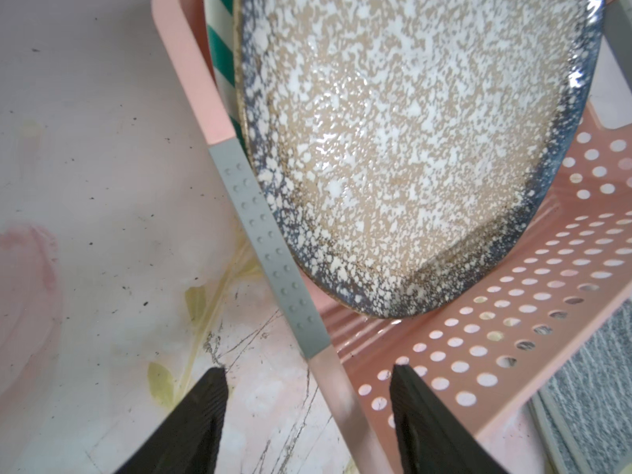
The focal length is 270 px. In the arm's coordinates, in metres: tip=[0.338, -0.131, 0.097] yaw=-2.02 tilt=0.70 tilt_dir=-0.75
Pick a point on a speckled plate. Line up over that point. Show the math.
Speckled plate: at (407, 144)
Spot straight below the gripper: (309, 381)
Offset right in the picture ~ 0.066 m
Offset up in the picture ~ 0.107 m
Picture right, in the arm's axes = (cos(yaw), sin(yaw)) = (cos(-2.02), sin(-2.02)) = (-0.434, -0.901)
Picture up, in the arm's axes = (-sin(yaw), cos(yaw)) = (0.901, -0.434)
Move = offset right * picture right + offset up * picture up = 0.066 * (-0.434, -0.901) + 0.107 * (0.901, -0.434) = (0.068, -0.106) m
New position = tip + move = (0.338, -0.131) + (0.068, -0.106) = (0.406, -0.237) m
Length of the move = sqrt(0.068**2 + (-0.106)**2) = 0.126 m
Already lined up (within 0.02 m)? 0.126 >= 0.02, so no
